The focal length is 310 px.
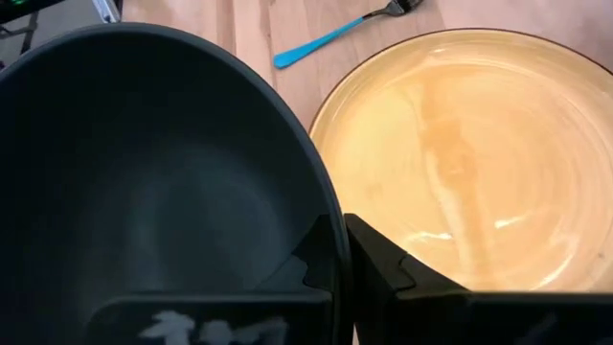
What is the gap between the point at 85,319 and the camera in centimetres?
13.9

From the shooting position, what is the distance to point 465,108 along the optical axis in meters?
0.28

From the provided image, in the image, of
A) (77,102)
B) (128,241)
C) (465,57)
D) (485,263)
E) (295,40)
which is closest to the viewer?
(77,102)

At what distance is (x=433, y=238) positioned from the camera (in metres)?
0.25

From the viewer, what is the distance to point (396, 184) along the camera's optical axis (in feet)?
0.90

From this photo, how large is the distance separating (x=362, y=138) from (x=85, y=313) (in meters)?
0.23

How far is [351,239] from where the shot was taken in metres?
0.09

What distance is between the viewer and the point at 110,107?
127 millimetres

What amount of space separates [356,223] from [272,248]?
0.05m

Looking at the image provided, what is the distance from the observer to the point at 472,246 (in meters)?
0.24

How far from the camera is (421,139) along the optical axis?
0.28m

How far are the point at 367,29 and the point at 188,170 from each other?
27.8cm

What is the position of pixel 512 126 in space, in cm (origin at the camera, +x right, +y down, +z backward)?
(17.7, -4.0, -26.7)

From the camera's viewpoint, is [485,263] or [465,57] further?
[465,57]

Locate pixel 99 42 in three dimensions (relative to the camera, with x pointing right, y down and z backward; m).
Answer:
(-0.070, -0.044, -0.103)

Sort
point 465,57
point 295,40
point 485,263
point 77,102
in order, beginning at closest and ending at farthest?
point 77,102, point 485,263, point 465,57, point 295,40

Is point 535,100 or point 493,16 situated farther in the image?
point 493,16

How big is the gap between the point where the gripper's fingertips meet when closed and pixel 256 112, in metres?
0.05

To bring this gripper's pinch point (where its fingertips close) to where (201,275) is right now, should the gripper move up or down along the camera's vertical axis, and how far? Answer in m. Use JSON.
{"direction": "down", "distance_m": 0.029}

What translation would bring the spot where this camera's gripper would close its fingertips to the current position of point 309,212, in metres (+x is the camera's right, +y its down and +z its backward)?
(-0.010, -0.004, -0.009)

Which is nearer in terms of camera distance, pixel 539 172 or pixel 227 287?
pixel 227 287

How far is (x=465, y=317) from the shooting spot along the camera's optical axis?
1.41 inches

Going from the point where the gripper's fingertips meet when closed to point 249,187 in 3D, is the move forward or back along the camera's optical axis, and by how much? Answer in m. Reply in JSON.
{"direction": "forward", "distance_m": 0.028}

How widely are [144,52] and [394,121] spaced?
9.09 inches

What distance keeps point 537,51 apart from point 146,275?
337mm

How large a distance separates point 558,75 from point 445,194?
0.14 m

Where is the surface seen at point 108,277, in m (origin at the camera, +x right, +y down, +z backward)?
(-0.094, 0.049, -0.145)
